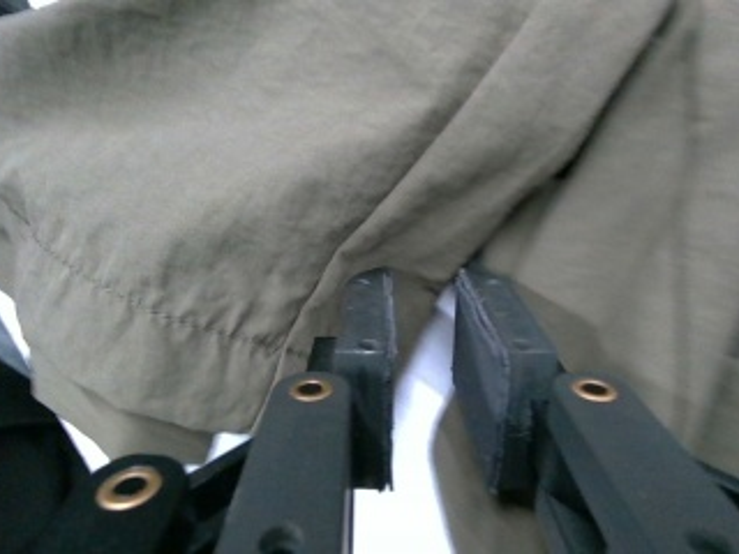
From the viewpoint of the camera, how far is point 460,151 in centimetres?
10.6

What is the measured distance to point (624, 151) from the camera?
0.358 feet

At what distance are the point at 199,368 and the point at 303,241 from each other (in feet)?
0.133

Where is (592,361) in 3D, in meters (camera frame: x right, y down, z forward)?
(0.044, 0.017, 0.098)

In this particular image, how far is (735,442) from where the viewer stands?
0.293 feet

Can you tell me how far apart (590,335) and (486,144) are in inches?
1.76

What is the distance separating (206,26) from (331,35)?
4.0cm

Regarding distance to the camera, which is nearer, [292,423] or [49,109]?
[292,423]

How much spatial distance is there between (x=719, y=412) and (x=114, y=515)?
9.9 cm

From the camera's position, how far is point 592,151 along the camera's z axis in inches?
4.44

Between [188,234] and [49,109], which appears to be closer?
[188,234]

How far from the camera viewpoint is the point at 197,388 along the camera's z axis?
0.405 feet

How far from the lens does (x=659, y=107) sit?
0.359ft

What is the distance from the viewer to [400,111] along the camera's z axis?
0.130 m

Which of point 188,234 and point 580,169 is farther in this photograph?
point 188,234

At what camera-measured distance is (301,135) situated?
13.6 centimetres

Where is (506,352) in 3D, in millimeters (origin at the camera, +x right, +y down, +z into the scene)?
(20, 11, 74)

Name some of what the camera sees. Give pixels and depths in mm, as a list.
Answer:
- olive garment [241,151]: 140 mm
